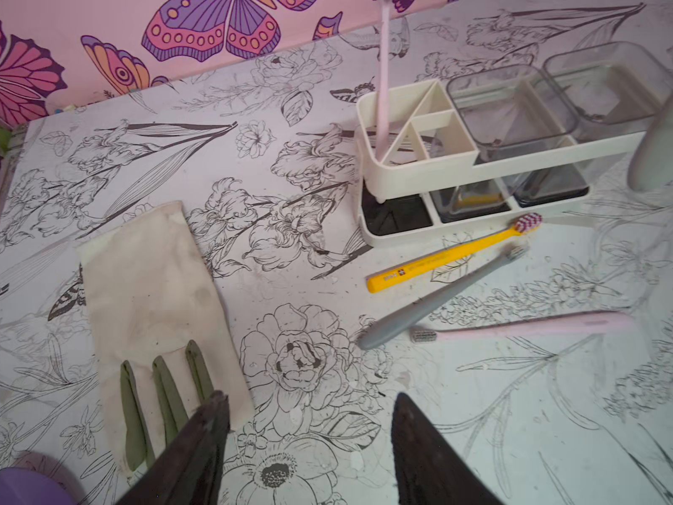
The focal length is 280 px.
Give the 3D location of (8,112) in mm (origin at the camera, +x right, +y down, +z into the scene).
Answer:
(-551, -219, 418)

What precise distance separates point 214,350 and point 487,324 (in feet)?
0.820

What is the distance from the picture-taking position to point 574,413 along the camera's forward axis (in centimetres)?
24.3

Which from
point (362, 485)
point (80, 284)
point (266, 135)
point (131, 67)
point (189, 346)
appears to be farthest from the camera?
point (131, 67)

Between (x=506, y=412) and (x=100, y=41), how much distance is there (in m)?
0.660

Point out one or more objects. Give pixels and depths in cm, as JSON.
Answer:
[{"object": "upright pink brush", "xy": [383, 87], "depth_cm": 22.8}]

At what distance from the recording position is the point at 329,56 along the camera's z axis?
1.434 feet

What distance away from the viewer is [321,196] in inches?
13.12

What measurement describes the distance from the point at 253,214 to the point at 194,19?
0.323 m

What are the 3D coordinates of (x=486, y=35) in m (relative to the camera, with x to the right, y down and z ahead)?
(0.220, -0.302, 0.439)

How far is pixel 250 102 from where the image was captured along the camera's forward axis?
1.323ft

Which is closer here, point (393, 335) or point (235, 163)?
point (393, 335)

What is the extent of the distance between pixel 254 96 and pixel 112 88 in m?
0.263

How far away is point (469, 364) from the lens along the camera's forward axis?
0.258m

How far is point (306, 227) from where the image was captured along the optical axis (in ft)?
1.041

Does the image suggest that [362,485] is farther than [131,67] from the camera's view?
No

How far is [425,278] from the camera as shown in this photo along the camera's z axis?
0.955 feet

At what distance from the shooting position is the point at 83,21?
36.2 cm
